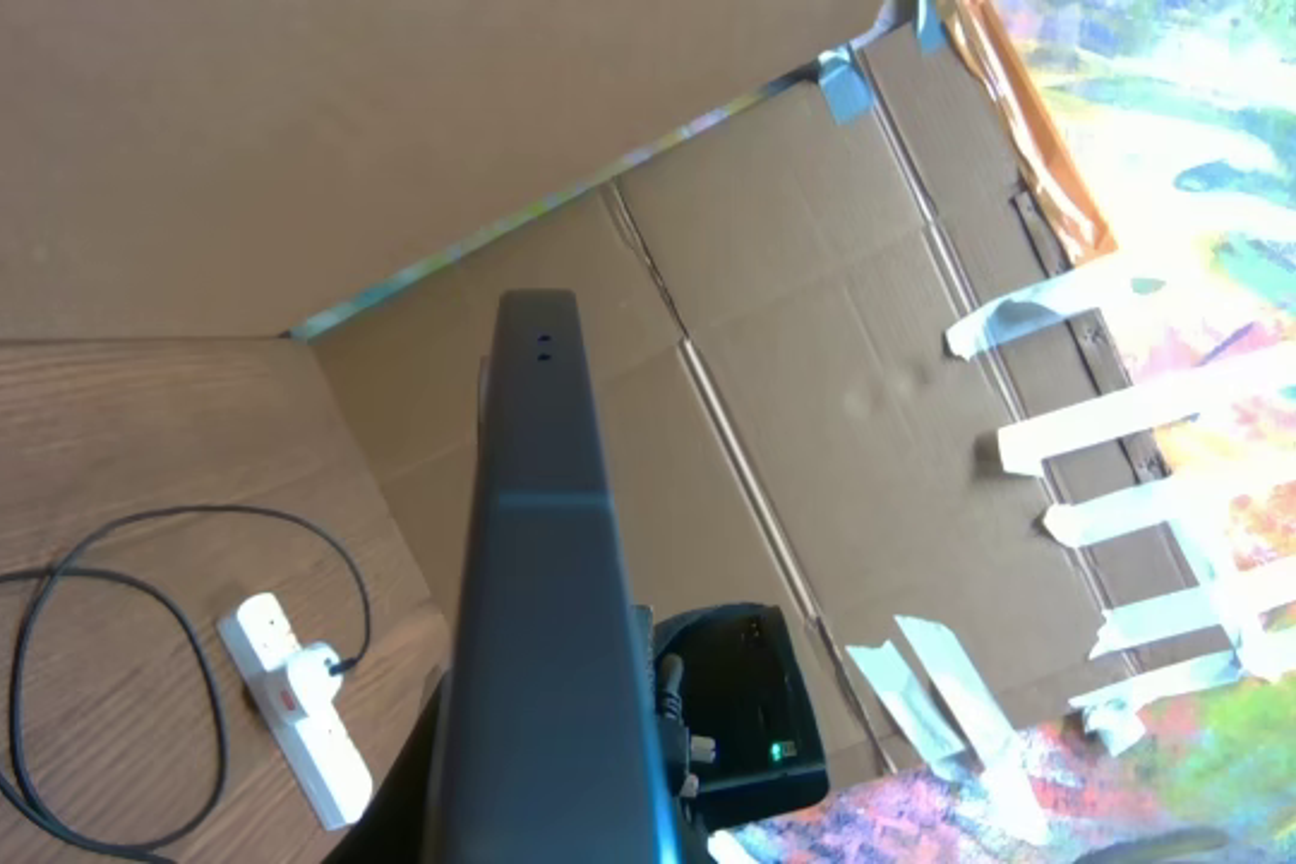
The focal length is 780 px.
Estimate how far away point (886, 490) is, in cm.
91.9
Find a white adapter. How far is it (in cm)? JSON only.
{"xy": [284, 670], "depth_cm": 62.9}
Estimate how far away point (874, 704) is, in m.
0.950
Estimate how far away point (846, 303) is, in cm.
90.2
